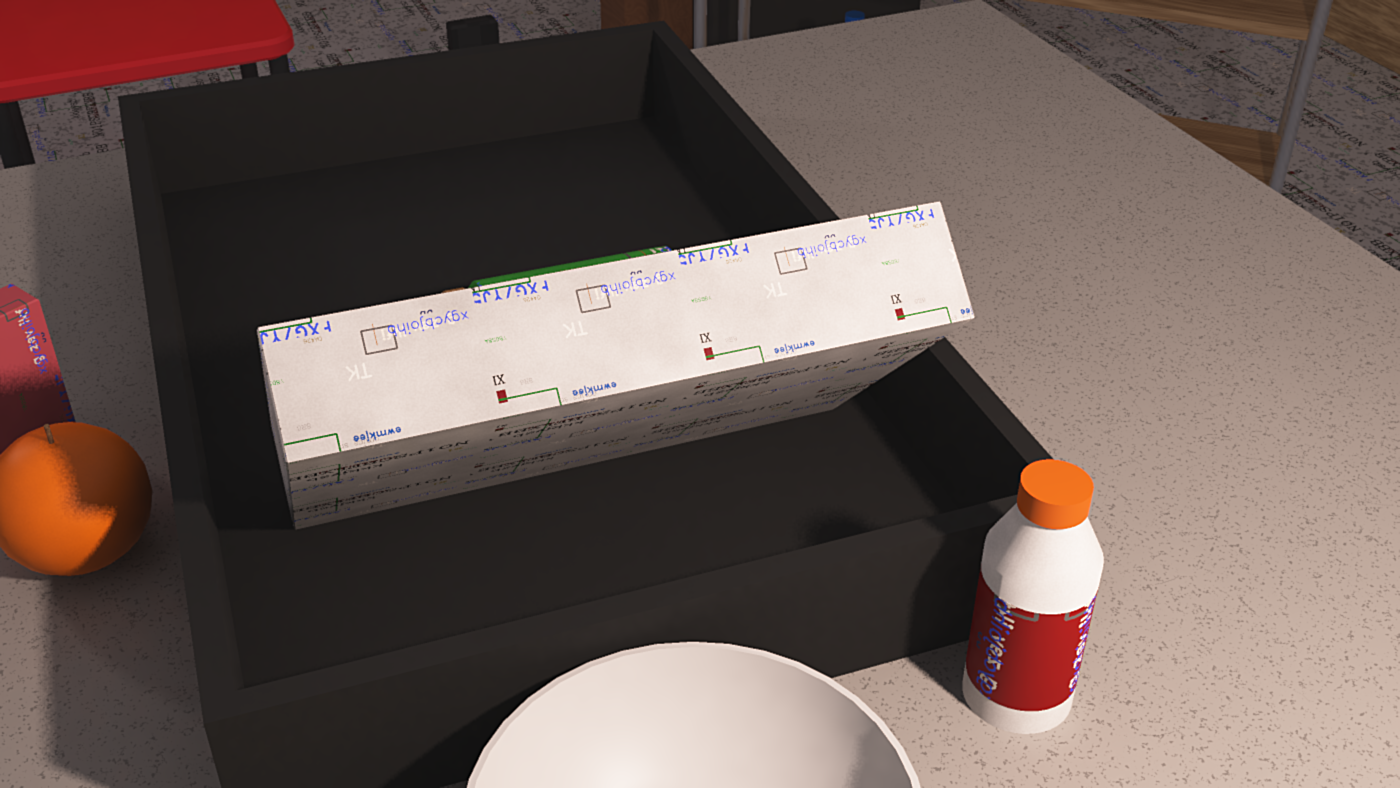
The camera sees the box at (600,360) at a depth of 639mm.
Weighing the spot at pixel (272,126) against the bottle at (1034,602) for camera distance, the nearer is the bottle at (1034,602).
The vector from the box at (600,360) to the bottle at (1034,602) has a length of 210mm.
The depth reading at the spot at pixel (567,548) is 776mm.
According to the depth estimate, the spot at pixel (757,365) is 660mm from the camera.
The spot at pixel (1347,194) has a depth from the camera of 2742mm.
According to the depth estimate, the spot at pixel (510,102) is 1131mm from the camera.
